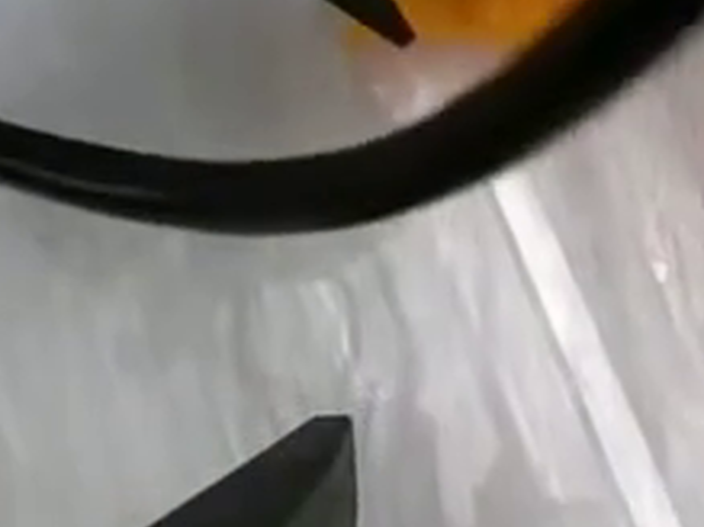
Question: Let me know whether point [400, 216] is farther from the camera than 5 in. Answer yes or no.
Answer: Yes.

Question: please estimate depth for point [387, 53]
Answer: I'd say 9.2 in.

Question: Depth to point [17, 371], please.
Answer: The camera is 8.7 in from point [17, 371].

